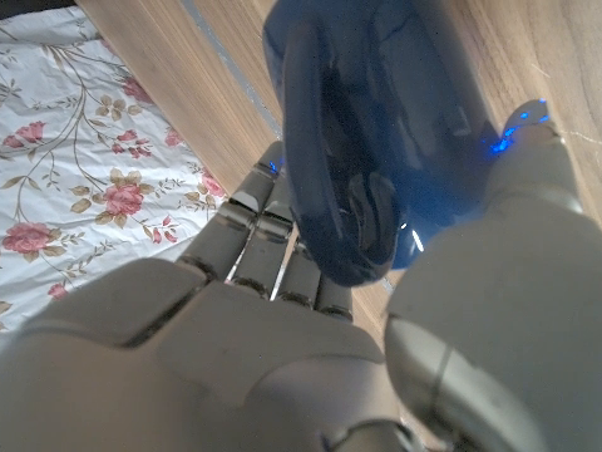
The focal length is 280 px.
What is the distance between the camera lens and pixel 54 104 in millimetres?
506

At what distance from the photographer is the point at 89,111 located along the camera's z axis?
0.524 meters

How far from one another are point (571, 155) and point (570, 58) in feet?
0.200

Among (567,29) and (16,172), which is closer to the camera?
(567,29)

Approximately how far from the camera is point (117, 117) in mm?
539

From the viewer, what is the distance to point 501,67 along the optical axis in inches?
7.37

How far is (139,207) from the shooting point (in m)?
0.522

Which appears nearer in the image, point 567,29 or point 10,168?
point 567,29

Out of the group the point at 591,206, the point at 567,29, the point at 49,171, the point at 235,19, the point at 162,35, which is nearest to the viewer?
the point at 567,29

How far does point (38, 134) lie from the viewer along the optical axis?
488 millimetres

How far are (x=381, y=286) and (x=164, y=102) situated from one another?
1.562ft

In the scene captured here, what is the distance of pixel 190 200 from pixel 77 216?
0.166 metres

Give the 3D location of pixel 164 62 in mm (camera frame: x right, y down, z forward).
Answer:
(-203, -228, 456)

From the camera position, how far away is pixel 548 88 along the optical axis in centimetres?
17.6

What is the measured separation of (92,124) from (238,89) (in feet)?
1.002

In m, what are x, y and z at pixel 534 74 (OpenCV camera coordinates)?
(0.157, -0.094, 0.177)

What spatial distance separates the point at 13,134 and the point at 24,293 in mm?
225

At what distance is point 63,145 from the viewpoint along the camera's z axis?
49.6 cm

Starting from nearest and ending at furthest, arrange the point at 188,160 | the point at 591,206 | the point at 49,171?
the point at 591,206, the point at 49,171, the point at 188,160

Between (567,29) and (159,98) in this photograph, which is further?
(159,98)

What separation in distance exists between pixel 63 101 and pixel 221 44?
335mm

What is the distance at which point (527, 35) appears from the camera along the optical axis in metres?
0.170

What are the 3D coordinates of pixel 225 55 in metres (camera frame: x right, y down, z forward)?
(-0.091, -0.193, 0.363)
